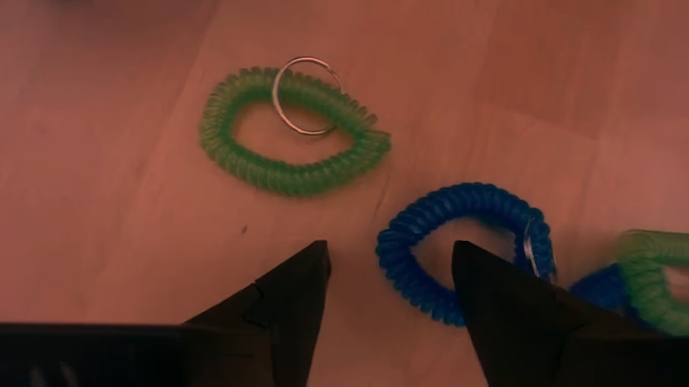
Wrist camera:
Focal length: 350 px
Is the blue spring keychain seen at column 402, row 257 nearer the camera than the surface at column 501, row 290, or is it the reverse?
surface at column 501, row 290
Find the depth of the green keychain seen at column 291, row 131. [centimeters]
12.0
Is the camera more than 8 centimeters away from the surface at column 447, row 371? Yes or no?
Yes
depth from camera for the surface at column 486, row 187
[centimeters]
10.7
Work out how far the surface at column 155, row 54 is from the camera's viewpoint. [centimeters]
12.0
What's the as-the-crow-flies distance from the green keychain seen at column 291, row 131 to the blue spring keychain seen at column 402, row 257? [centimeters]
5.6
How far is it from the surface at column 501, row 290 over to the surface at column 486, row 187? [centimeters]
4.2
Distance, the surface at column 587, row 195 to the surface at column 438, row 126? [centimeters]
5.9
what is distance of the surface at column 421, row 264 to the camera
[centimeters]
11.5
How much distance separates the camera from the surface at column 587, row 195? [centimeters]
12.4
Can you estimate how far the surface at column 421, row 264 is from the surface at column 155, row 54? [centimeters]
11.7
